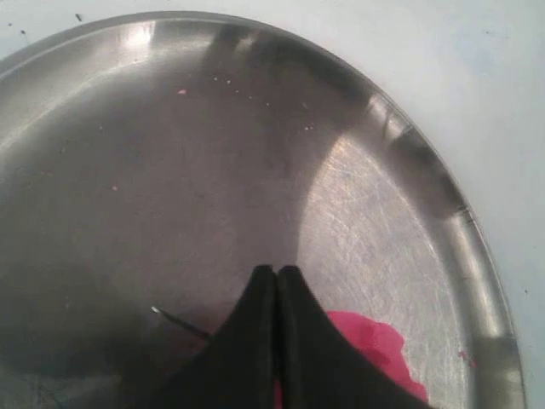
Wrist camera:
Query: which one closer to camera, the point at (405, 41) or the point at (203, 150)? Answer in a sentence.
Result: Between the point at (405, 41) and the point at (203, 150), the one that comes first in depth is the point at (203, 150).
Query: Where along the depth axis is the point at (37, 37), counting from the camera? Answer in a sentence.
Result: The camera is separated from the point at (37, 37) by 133 millimetres.
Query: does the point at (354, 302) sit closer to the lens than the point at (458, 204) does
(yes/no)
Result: Yes.
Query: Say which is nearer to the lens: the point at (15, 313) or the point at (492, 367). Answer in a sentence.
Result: Of the point at (15, 313) and the point at (492, 367), the shallower in depth is the point at (15, 313).
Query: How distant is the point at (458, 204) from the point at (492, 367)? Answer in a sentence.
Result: Going straight from the point at (492, 367) to the point at (458, 204) covers 81 millimetres.
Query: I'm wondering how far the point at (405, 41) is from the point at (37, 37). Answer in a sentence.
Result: The point at (405, 41) lies at a distance from the point at (37, 37) of about 212 millimetres.
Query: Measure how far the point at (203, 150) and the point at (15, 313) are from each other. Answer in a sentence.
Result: Going straight from the point at (203, 150) to the point at (15, 313) covers 77 millimetres.
